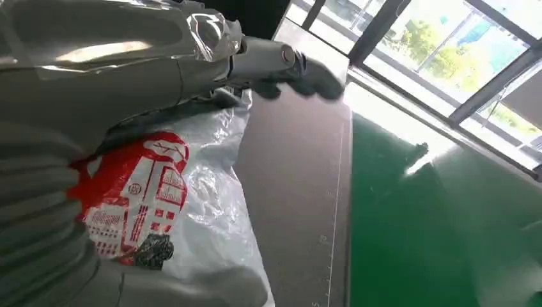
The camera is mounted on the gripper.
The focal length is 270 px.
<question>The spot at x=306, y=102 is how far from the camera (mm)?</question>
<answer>362 mm</answer>
